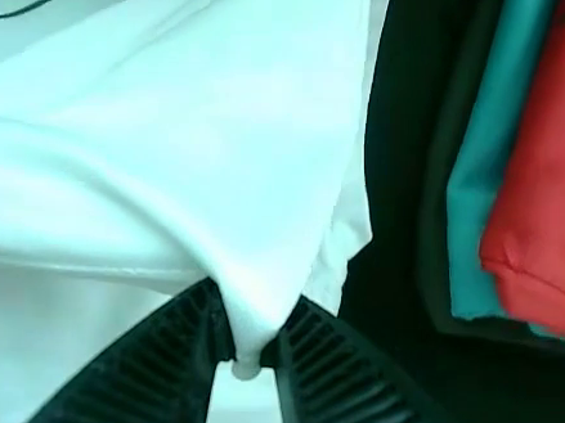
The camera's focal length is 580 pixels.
Looking through the camera, pixel (518, 85) is about 22 cm away.
The additional distance from the camera to pixel (485, 239), beyond pixel (116, 251), is 5 cm.
The distance from the camera to the teal shirt located at (498, 130) is 22 cm.
The depth of pixel (402, 260) is 25 cm.
Measured from the camera, pixel (164, 418) is 9 cm away.
